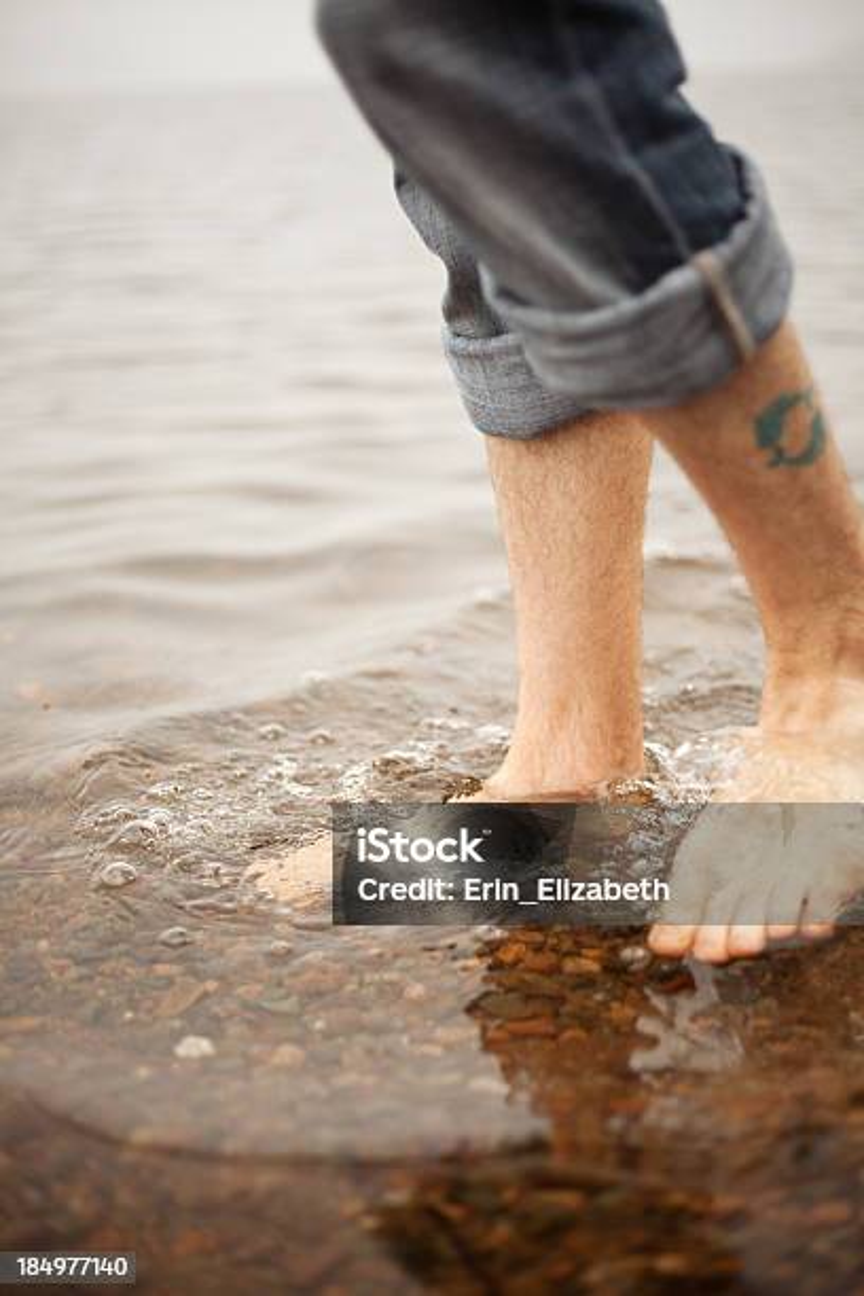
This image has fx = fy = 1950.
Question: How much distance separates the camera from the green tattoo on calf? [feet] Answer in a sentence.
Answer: Relative to the camera, the green tattoo on calf sits at a depth of 4.0 ft.

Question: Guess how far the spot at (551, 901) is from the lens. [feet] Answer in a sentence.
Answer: From the viewpoint of this photo, the spot at (551, 901) is 4.7 ft away.

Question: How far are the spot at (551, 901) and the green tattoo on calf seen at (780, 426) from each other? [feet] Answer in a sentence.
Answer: The Euclidean distance from the spot at (551, 901) to the green tattoo on calf seen at (780, 426) measures 1.3 ft.

